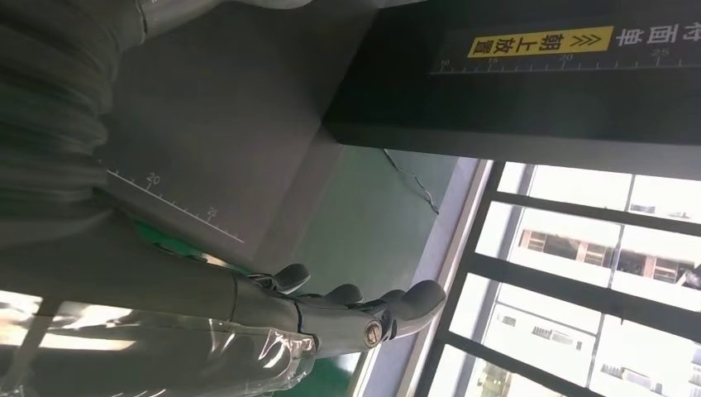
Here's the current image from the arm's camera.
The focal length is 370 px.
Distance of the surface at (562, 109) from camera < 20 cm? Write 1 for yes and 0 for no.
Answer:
0
